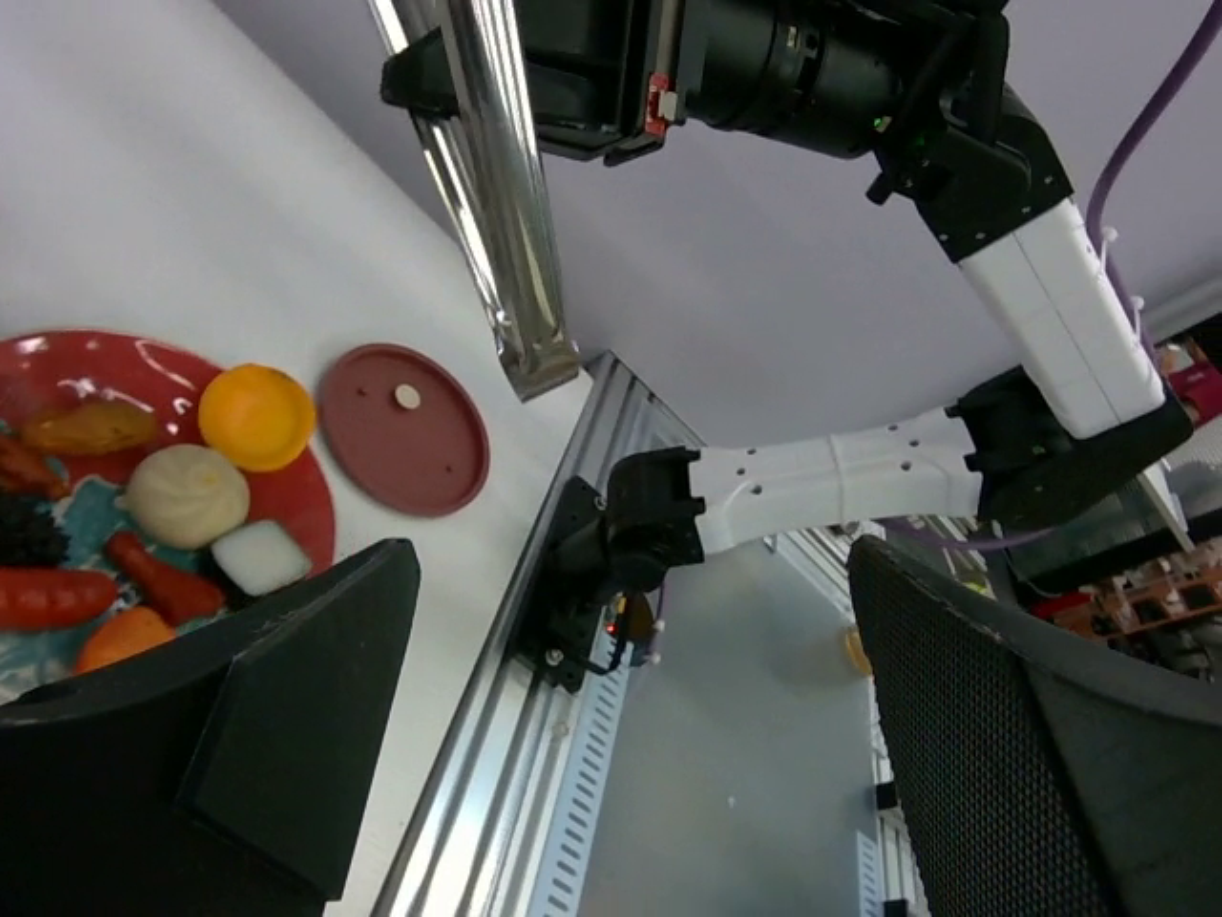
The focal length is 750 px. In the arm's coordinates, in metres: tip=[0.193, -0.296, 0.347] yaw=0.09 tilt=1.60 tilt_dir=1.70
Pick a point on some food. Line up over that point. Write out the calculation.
Food: at (188, 495)
Going straight down, the gripper lands at: (118, 869)
Offset right in the image ≈ -0.051 m (measured in the arm's xy plane; from this camera angle, the point appears right of the landing spot)
Offset up in the image ≈ 0.158 m
Image right, in the arm's axes = (cos(yaw), sin(yaw)) = (cos(0.09), sin(0.09)) = (0.996, 0.090)
Image up, in the arm's axes = (-sin(yaw), cos(yaw)) = (-0.090, 0.996)
Move = offset right × image right + offset up × image up = -0.051 × (0.996, 0.090) + 0.158 × (-0.090, 0.996) = (-0.065, 0.153) m
Target = tip + move = (0.193, -0.296) + (-0.065, 0.153) = (0.128, -0.143) m
Distance to move = √((-0.065)² + 0.153²) = 0.166 m
Lined up before the move (within 0.02 m)? 0.166 ≥ 0.02, so no
